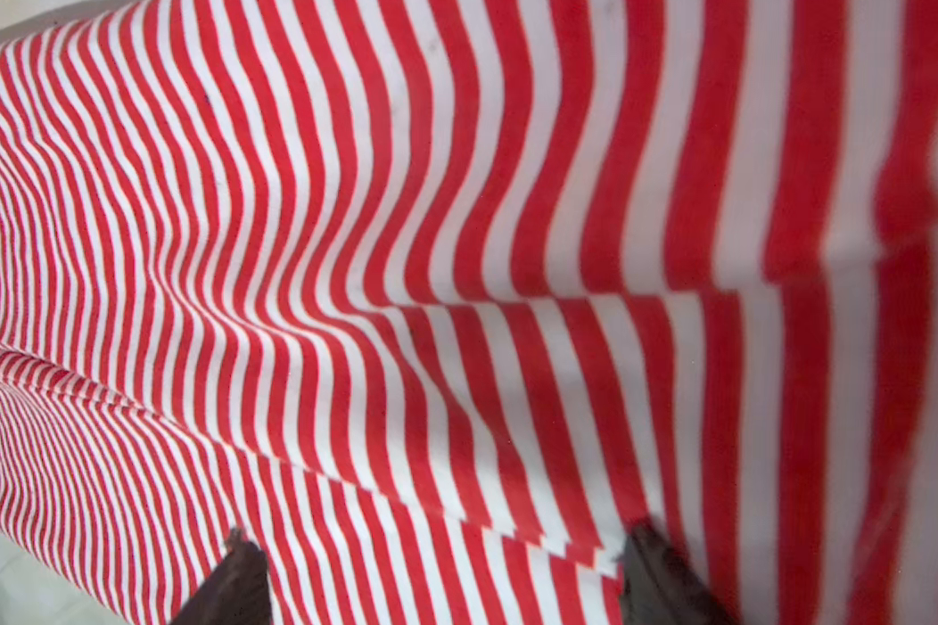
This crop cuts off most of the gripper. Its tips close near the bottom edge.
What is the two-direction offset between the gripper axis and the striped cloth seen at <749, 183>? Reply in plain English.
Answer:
The gripper should go 1.4 in to the right and 2.4 in up.
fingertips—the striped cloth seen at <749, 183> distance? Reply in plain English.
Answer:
Close to 2.8 in.
